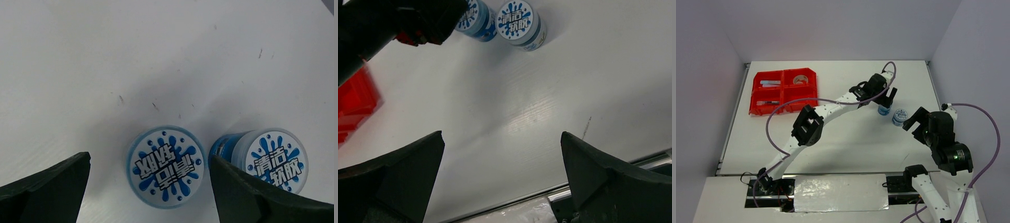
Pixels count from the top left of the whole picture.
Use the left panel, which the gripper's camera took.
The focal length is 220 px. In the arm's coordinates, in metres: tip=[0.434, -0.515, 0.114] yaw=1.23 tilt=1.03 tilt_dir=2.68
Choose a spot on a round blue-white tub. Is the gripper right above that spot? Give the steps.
Round blue-white tub: pixel (166, 167)
Going straight down, the gripper lands at: (144, 160)
Gap right in the image: about 0.017 m
Gap up in the image: about -0.005 m
Image right, in the arm's axes = (cos(yaw), sin(yaw)) = (cos(1.23), sin(1.23)) = (0.334, 0.942)
Image up, in the arm's axes = (-sin(yaw), cos(yaw)) = (-0.942, 0.334)
Move = gap right * image right + gap up * image up = 0.017 * (0.334, 0.942) + (-0.005) * (-0.942, 0.334) = (0.010, 0.014) m
New position = tip + move = (0.434, -0.515) + (0.010, 0.014) = (0.444, -0.501) m
Length of the move = sqrt(0.010^2 + 0.014^2) = 0.017 m
Lined up (within 0.02 m)? 0.017 < 0.02, so yes
